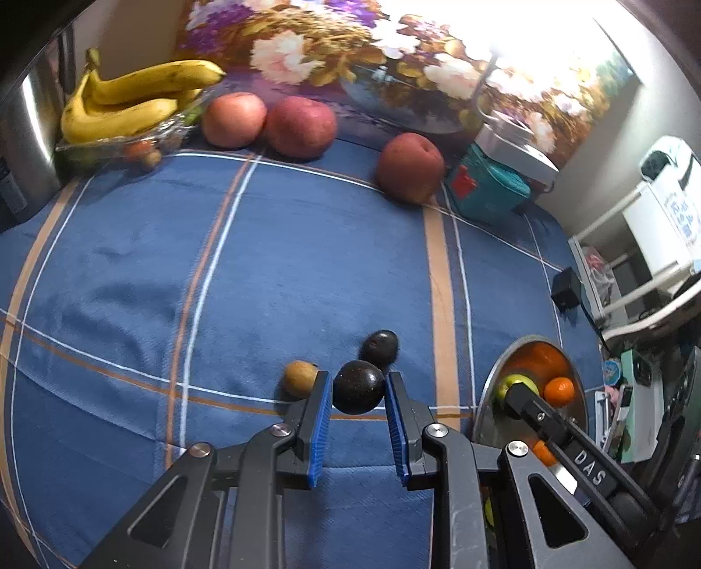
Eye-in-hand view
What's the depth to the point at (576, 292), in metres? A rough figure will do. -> 0.31m
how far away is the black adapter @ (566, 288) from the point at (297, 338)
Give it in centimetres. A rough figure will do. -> 38cm
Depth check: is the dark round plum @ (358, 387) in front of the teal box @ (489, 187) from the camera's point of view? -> Yes
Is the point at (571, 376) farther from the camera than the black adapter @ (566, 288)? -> No
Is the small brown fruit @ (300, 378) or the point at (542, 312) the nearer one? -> The small brown fruit @ (300, 378)
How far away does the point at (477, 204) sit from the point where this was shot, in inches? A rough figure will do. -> 12in
